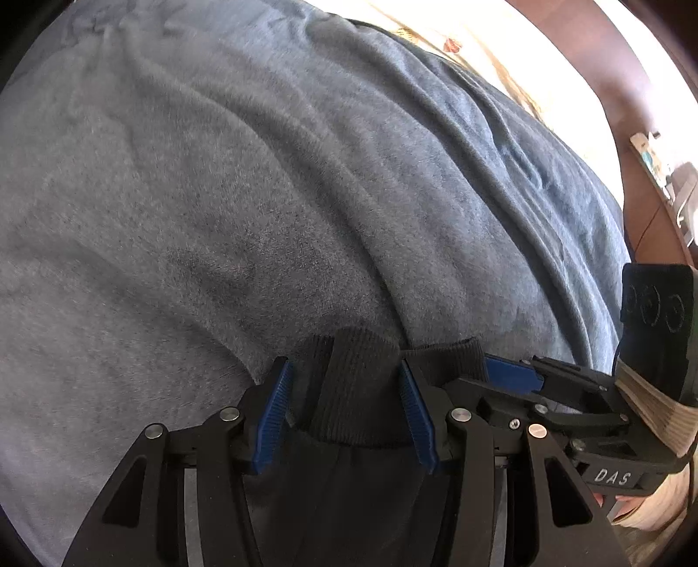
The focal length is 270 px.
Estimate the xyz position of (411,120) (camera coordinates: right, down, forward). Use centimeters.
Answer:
(4.8, -13.1, 16.4)

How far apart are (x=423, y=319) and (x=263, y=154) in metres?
0.110

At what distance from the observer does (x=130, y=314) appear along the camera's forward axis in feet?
0.275

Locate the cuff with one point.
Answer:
(362, 384)

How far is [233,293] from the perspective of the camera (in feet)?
0.301

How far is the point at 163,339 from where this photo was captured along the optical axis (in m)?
0.088

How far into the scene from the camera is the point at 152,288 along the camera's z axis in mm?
86

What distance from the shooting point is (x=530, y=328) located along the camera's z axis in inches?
6.46

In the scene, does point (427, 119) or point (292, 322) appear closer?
point (292, 322)

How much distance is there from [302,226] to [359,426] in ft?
0.278

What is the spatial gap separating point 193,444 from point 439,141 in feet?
0.741

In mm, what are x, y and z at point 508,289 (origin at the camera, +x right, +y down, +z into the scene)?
(112, -4, 163)

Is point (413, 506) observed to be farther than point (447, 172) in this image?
No

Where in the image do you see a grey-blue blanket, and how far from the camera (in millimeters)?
(271, 183), 105 millimeters

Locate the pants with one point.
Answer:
(349, 480)

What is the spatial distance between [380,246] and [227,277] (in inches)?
2.77

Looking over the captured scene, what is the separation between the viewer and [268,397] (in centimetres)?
8.2

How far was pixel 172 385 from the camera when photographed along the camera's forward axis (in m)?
0.086

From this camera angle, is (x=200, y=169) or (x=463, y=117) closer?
(x=200, y=169)

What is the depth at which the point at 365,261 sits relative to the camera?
0.121 metres
